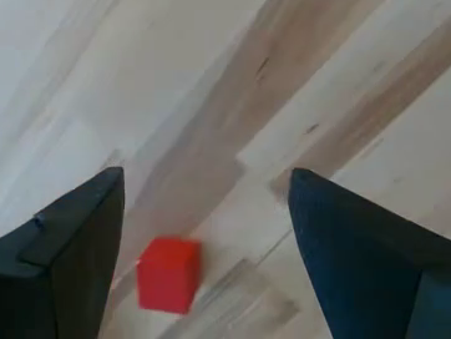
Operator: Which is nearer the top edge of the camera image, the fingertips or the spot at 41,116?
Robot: The spot at 41,116
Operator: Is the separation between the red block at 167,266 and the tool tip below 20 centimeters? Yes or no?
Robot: Yes
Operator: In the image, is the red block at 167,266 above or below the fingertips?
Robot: Below
